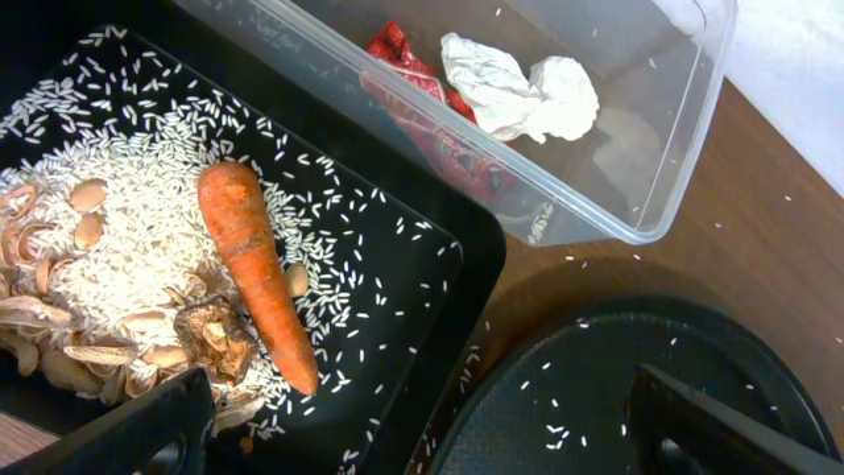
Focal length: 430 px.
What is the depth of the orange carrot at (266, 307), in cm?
22.2
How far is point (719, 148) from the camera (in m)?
0.377
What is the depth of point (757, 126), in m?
0.398
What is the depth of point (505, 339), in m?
0.282
